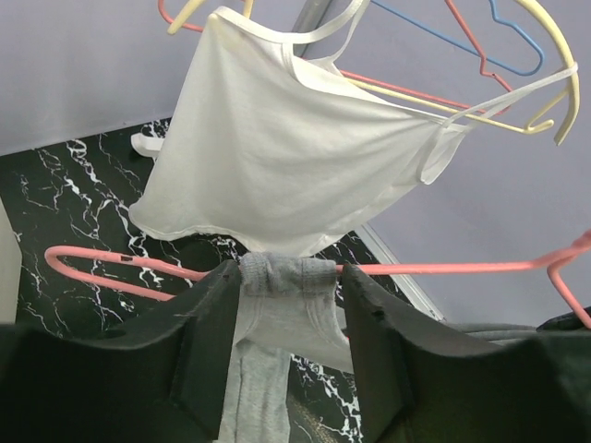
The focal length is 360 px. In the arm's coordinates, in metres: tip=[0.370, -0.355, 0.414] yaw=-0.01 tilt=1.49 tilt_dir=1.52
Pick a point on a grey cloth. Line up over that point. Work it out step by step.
Grey cloth: at (286, 317)
Going straight down, the gripper lands at: (284, 279)
Gap right in the image ≈ 0.011 m
Gap up in the image ≈ -0.008 m
Image right, in the arm's axes = (cos(yaw), sin(yaw)) = (cos(-0.01), sin(-0.01)) = (1.000, -0.010)
Image up, in the arm's axes = (-sin(yaw), cos(yaw)) = (0.010, 1.000)
Move = gap right × image right + gap up × image up = 0.011 × (1.000, -0.010) + (-0.008) × (0.010, 1.000) = (0.011, -0.008) m
Goal = tip + move = (0.370, -0.355) + (0.011, -0.008) = (0.381, -0.363) m
Distance to move = √(0.011² + (-0.008)²) = 0.014 m
Already lined up (within 0.02 m)? 0.014 < 0.02, so yes
